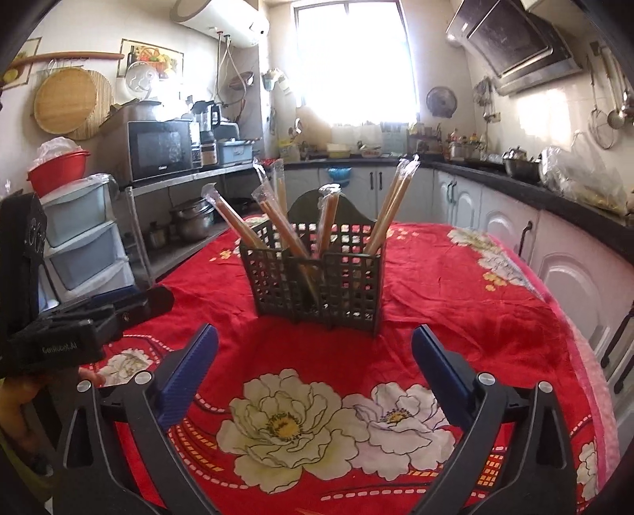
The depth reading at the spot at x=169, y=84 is 1.064m.
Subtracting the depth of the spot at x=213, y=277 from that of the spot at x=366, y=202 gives 1.228m.
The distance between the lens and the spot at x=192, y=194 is 1.517m.
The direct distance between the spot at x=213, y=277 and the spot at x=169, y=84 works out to 1.552m.
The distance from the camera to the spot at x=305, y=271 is 0.286m.
